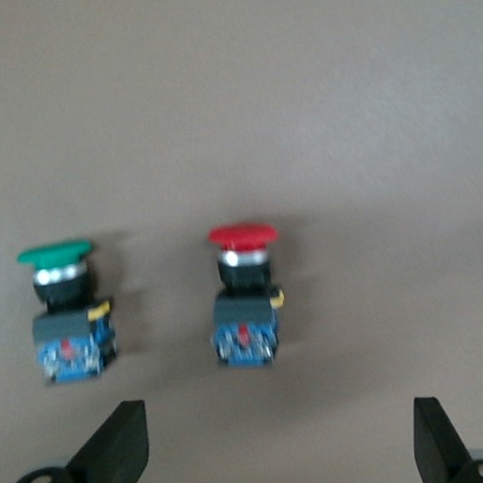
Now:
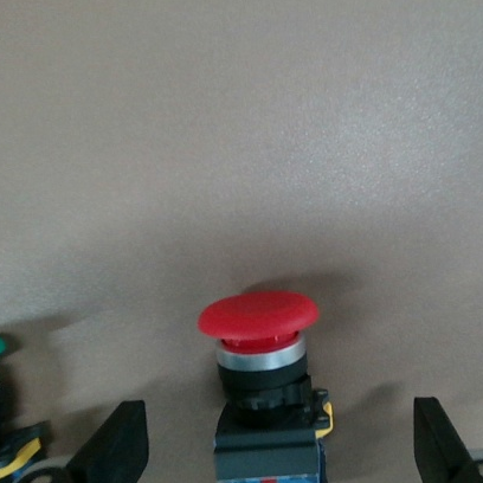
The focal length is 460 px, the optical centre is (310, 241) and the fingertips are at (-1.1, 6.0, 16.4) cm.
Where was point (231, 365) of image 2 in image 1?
[225, 261]
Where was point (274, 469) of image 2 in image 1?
[246, 320]
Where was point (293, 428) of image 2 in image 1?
[258, 298]
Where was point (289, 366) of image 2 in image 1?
[258, 264]
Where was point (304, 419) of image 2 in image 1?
[265, 293]
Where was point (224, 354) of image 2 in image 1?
[221, 255]
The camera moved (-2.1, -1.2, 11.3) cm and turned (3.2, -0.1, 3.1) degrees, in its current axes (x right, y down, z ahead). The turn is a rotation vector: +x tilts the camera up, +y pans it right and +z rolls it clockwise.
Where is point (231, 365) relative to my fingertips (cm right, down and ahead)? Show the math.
Same point in image 1: (225, 261)
Lens distortion: small
With the camera's turn undone = (225, 261) rotated by (-3.2, 0.1, -3.1) degrees = (227, 291)
Parallax in y = 291 - 365 = -74 px
Pixels from centre = 291 - 241 = 50 px
Depth = (focal length * move down - pixels from centre * move ahead) / parallax = (460 * (-1.2) - 50 * 11.3) / (-74) = (-552 - 565) / (-74) = -1117 / (-74) = 15.1 cm
Right of the camera = (x - centre x) * depth / focal length = (231 - 310) * 15.1 / 460 = -2.6 cm
Down from the camera = (y - centre y) * depth / focal length = (365 - 241) * 15.1 / 460 = 4.1 cm
Offset = (right, down, depth) - fingertips = (-2.6, 4.1, 15.1) - (-1.1, 6.0, 16.4) = (-1.5, -1.9, -1.3) cm
If I closed now, would that point be between the fingertips? no
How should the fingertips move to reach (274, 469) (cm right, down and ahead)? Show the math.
Same point in image 1: (246, 320)
Lens distortion: small
With the camera's turn undone = (246, 320) rotated by (-3.2, 0.1, -3.1) degrees = (251, 350)
Parallax in y = 350 - 469 = -119 px
Pixels from centre = 350 - 241 = 109 px
Depth = (focal length * move down - pixels from centre * move ahead) / parallax = (460 * (-1.2) - 109 * 11.3) / (-119) = (-552 - 1231.7) / (-119) = -1783.7 / (-119) = 15.0 cm
Right of the camera = (x - centre x) * depth / focal length = (274 - 310) * 15.0 / 460 = -1.2 cm
Down from the camera = (y - centre y) * depth / focal length = (469 - 241) * 15.0 / 460 = 7.4 cm
Offset = (right, down, depth) - fingertips = (-1.2, 7.4, 15.0) - (-1.1, 6.0, 16.4) = (-0.1, 1.4, -1.4) cm
If I closed now, would that point be between the fingertips? maybe
